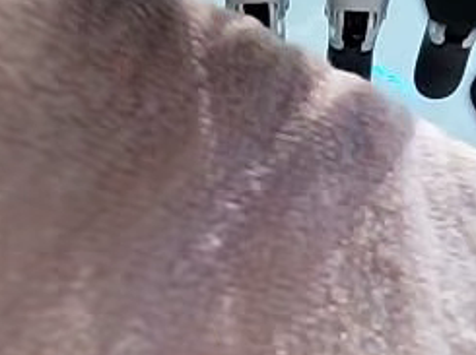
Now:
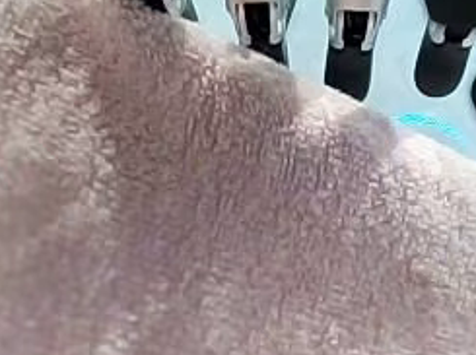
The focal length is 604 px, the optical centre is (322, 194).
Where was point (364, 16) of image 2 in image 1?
on the gripper
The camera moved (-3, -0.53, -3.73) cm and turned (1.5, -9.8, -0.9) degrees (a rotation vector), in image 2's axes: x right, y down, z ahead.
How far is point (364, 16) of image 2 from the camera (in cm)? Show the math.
Match in image 1: it moves with the camera, so can't triangulate
Depth by eye: about 14.5 cm
